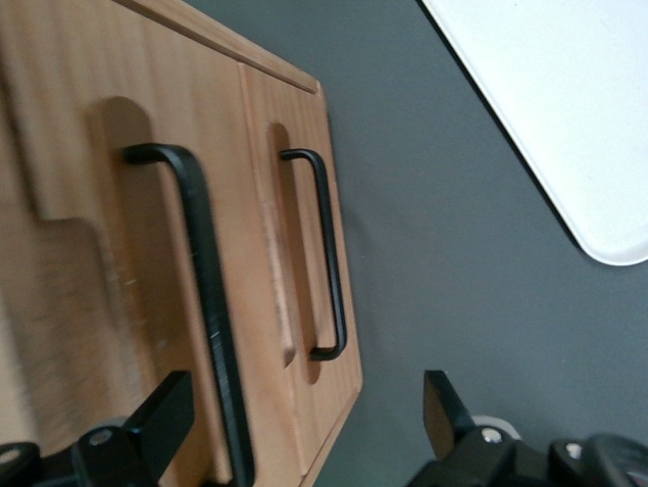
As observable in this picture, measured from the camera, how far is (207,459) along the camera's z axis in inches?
7.35

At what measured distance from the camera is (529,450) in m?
0.097

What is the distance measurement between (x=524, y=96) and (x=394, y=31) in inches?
5.42

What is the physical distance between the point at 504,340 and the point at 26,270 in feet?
1.319

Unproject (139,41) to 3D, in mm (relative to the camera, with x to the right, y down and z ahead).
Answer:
(-86, -94, 183)

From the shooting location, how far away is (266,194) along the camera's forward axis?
0.279 m

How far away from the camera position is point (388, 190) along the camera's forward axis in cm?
41.4

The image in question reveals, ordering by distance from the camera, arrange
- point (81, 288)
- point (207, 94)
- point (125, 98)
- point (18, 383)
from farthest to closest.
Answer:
point (207, 94) > point (125, 98) > point (81, 288) > point (18, 383)

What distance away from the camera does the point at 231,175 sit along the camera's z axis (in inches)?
9.46

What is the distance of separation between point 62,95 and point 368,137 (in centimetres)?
30.6

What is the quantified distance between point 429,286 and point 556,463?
335 millimetres

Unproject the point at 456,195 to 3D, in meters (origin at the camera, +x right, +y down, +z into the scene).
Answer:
(0.132, -0.048, 0.391)

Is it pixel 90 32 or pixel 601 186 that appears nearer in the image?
pixel 90 32

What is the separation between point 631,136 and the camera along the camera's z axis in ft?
1.075

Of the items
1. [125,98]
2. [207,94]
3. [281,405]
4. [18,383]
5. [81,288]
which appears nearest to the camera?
[18,383]

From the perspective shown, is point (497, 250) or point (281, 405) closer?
point (281, 405)

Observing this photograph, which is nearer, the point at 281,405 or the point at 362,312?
the point at 281,405

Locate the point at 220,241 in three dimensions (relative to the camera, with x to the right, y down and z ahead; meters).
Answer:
(-0.059, -0.001, 0.226)

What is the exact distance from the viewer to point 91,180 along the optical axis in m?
0.153

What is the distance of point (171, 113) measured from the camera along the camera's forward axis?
19.8 cm

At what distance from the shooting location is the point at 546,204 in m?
0.363

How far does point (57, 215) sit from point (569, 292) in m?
0.404

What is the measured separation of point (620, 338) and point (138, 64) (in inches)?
17.27
